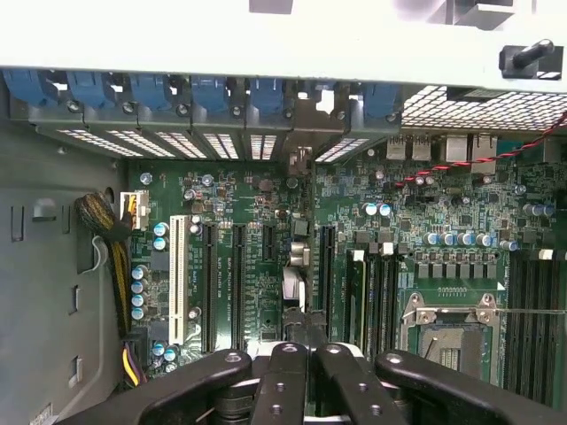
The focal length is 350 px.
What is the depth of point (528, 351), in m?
0.263
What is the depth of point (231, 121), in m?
0.135
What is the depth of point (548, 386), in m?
0.265
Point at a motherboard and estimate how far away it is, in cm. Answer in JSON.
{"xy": [426, 266], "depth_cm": 24.8}
